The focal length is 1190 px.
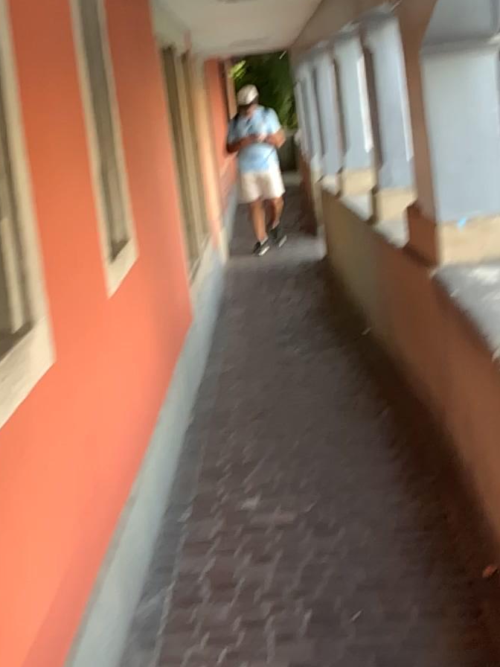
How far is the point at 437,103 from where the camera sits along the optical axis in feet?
16.5

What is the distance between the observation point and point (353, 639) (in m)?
3.18

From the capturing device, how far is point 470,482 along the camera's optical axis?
3880mm

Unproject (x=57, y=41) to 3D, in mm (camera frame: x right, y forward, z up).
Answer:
(-530, 3297, 802)

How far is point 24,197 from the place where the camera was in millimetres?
2761

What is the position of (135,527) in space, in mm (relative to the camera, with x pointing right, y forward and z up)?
(-372, 3860, -631)

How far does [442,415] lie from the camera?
4433mm

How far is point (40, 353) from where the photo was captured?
2772 millimetres

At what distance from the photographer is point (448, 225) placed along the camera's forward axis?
5.02 metres

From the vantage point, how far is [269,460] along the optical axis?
4.83 meters

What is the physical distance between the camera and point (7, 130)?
2.74 m
